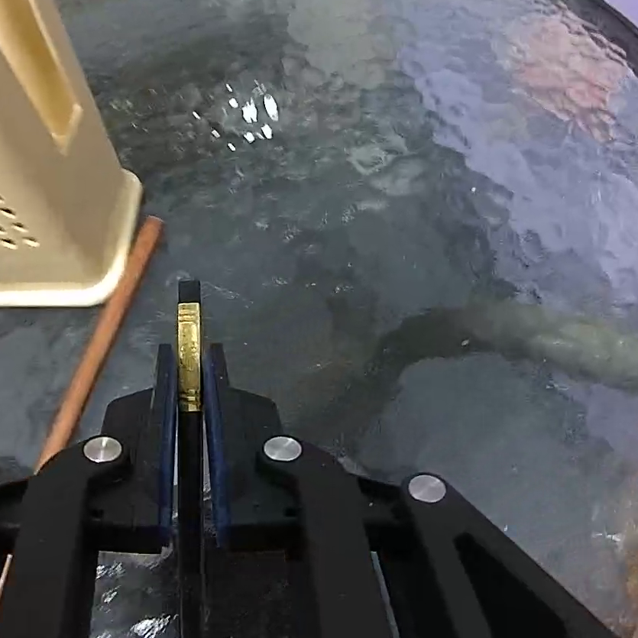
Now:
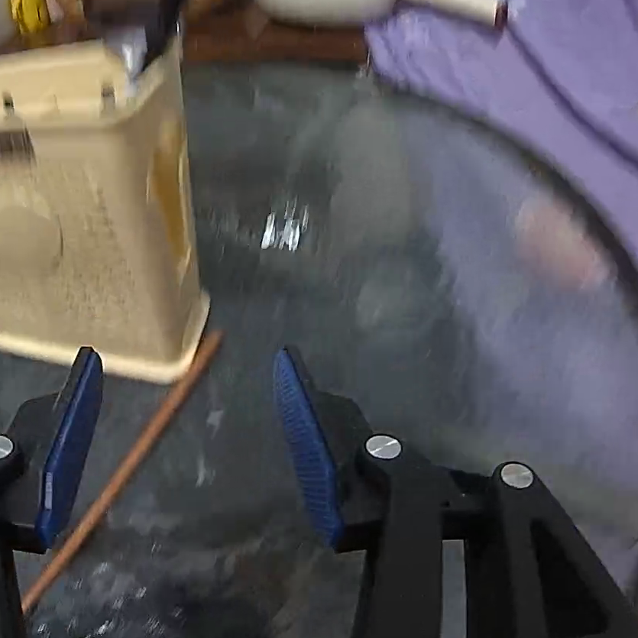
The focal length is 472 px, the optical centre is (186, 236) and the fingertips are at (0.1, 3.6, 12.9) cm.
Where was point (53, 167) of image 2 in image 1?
out of view
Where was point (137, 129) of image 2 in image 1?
out of view
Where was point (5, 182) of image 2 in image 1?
out of view
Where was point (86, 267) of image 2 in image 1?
out of view
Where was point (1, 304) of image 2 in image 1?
out of view
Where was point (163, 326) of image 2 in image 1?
[56, 223]
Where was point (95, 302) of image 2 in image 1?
out of view
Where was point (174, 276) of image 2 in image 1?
[50, 143]
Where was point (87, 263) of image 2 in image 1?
out of view
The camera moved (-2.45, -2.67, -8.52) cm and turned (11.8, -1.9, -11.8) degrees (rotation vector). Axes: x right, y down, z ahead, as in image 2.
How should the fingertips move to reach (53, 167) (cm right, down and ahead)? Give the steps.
Same point in image 1: out of view, so can't triangulate
Depth ~ 16.3 cm
Right of the camera ~ -4.8 cm
Down from the camera ~ -2.5 cm
From the fingertips = (right, down, depth) - fingertips = (-4.8, -2.5, 16.3) - (0.1, 3.6, 12.9) = (-4.9, -6.1, 3.4) cm
If I closed now, would that point be between the fingertips? no
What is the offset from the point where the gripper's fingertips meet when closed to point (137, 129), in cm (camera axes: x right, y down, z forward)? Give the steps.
Same point in image 1: out of view, so can't triangulate
Depth ~ 15.6 cm
Right of the camera = (x - centre x) * depth / focal length = (137 - 186) * 15.6 / 472 = -1.6 cm
Down from the camera = (y - centre y) * depth / focal length = (129 - 236) * 15.6 / 472 = -3.5 cm
From the fingertips = (right, down, depth) - fingertips = (-1.6, -3.5, 15.6) - (0.1, 3.6, 12.9) = (-1.7, -7.1, 2.7) cm
If I closed now, would that point be between the fingertips? no
